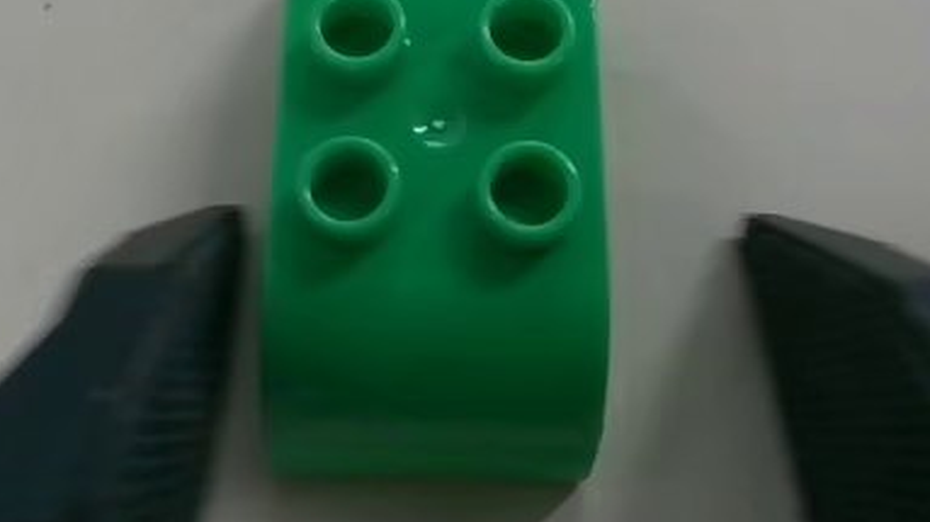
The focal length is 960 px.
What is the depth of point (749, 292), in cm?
10.0
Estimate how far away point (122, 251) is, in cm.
8.3
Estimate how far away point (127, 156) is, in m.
0.104
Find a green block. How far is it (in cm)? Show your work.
Pixel: (438, 234)
Endpoints: (270, 205), (605, 205)
Apparent span = 605 - 270 = 335 px
Real span ≈ 2.9 cm
Depth = focal length * real span / apparent span = 960 * 2.9 / 335 = 8.3 cm
